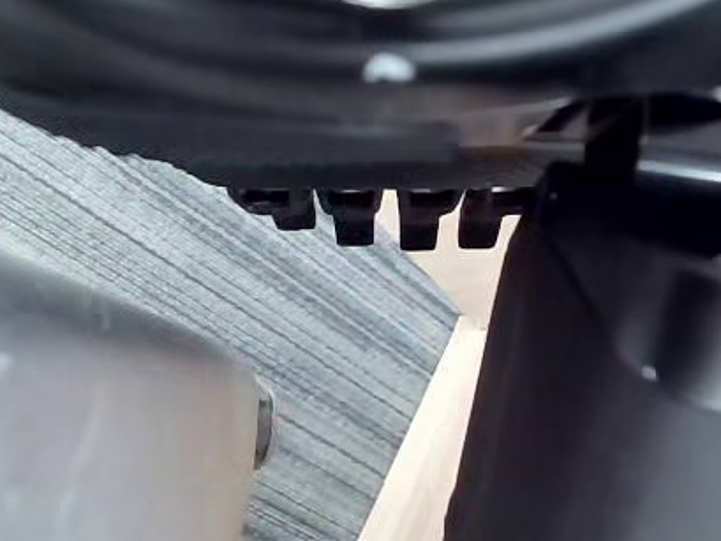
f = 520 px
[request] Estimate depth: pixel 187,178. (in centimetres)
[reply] 51.7 centimetres
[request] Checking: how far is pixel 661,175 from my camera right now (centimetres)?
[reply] 5.7 centimetres
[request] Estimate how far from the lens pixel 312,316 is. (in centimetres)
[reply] 55.2 centimetres
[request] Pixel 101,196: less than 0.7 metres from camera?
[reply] Yes
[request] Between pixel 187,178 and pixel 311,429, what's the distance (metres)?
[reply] 0.273 metres
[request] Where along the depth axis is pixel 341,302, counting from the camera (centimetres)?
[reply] 56.6 centimetres
